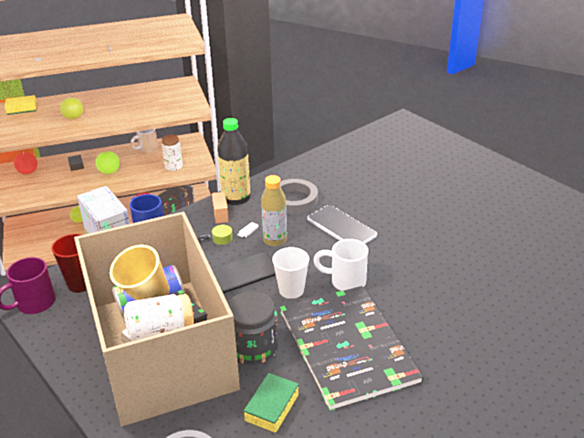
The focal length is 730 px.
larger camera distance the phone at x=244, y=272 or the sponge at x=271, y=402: The phone
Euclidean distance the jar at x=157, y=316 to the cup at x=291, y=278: 1.1 feet
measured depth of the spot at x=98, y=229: 4.5 feet
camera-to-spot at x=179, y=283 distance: 4.4 feet
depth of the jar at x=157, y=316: 3.7 feet
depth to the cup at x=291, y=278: 4.5 feet
